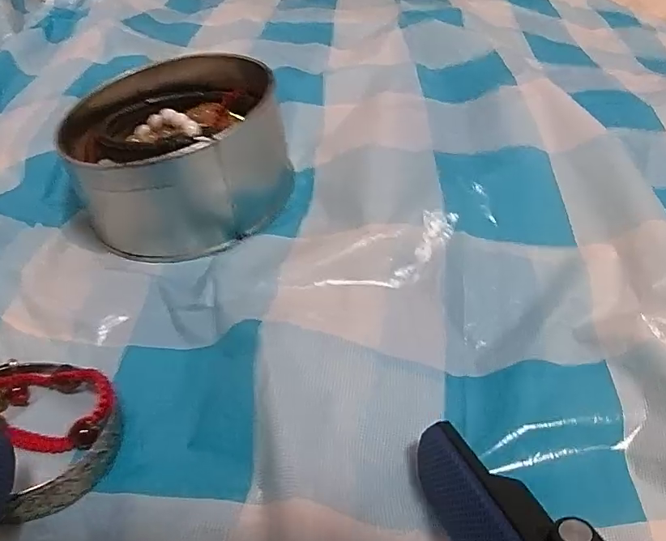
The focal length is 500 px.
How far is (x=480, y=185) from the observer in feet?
0.651

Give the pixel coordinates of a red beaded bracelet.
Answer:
(32, 403)

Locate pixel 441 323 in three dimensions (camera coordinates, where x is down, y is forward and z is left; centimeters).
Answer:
(1.6, 15.7, -3.5)

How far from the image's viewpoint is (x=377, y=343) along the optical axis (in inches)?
5.87

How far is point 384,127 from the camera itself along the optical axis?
0.234 meters

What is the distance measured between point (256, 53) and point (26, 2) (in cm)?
35.8

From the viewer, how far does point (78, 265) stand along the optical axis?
0.185m

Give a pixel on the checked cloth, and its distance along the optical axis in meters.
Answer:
[579,205], 0.189 meters

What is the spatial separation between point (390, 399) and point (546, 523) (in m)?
0.063

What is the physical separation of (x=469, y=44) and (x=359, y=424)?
277 mm

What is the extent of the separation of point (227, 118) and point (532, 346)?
0.161 metres

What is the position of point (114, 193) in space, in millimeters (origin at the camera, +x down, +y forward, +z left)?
(-30, 170, 80)

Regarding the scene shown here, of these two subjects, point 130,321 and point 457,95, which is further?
point 457,95

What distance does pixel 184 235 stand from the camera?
7.40 inches

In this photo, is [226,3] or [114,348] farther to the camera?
[226,3]

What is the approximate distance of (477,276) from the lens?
0.169m

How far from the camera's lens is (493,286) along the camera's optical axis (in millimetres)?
167

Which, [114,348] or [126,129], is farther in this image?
[126,129]

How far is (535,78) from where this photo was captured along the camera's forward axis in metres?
0.249
